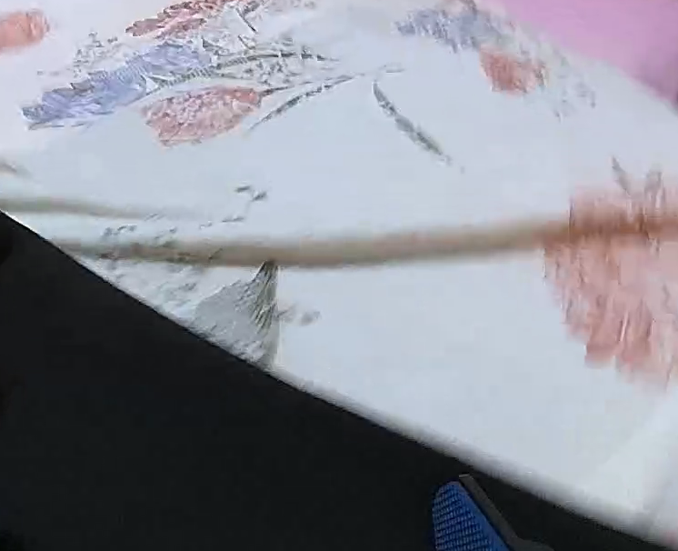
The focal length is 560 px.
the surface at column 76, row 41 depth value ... 322 millimeters.
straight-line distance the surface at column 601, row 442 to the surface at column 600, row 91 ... 223 millimeters.
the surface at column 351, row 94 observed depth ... 259 millimeters.
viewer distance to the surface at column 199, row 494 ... 121 millimeters.
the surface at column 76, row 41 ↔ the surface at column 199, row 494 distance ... 320 millimeters.
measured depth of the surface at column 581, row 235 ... 200 millimeters.
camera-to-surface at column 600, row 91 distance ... 290 millimeters.
